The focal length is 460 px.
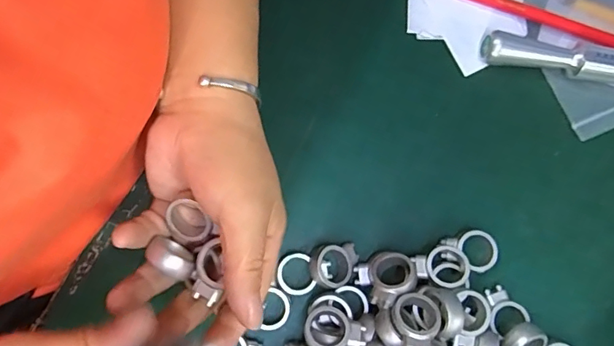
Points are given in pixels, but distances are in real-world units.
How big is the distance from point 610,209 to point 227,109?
0.874 feet

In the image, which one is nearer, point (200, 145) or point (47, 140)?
point (47, 140)

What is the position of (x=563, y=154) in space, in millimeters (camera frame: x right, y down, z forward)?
(172, -13, 327)

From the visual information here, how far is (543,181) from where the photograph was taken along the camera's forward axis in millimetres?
323

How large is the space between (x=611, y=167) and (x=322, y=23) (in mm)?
218

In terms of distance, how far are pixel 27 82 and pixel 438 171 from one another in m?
0.249

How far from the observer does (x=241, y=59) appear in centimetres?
23.5

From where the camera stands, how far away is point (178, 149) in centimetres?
22.4

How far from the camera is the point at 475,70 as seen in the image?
1.082ft

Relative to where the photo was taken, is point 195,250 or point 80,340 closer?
point 80,340

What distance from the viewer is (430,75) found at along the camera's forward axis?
32.8 centimetres

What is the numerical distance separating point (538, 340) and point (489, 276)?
4.3 cm

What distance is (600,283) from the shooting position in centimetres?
31.9

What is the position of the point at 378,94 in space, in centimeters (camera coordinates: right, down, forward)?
(4.9, -5.4, 32.3)

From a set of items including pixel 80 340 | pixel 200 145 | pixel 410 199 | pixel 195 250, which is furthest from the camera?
pixel 410 199

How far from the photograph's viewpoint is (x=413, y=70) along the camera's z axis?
327 mm

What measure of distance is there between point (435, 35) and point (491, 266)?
0.159m

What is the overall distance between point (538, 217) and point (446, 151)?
0.073 meters

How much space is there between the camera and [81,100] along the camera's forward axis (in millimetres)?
175

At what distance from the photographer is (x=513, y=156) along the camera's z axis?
32.4 centimetres

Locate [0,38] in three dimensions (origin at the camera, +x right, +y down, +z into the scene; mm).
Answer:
(-98, -43, 139)

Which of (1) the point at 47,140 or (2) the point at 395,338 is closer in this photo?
(1) the point at 47,140

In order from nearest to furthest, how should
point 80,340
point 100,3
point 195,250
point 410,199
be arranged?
point 100,3 → point 80,340 → point 195,250 → point 410,199
